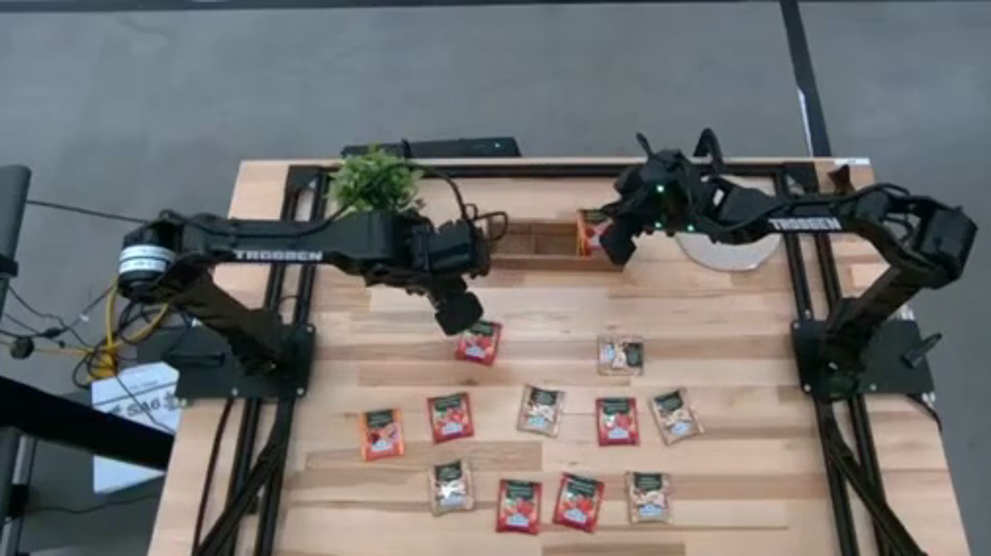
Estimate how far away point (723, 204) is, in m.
0.85
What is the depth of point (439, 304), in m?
0.90
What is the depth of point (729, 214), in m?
0.83
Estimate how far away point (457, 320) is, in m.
0.86
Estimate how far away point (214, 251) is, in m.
0.65
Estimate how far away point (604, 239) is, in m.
0.94
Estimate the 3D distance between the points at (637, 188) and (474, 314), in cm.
30.3
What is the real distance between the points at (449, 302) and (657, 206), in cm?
33.5
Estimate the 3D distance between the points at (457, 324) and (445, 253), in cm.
14.5
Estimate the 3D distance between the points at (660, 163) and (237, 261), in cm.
54.6
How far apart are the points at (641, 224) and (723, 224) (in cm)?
15.6
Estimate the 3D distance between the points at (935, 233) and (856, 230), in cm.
7.7
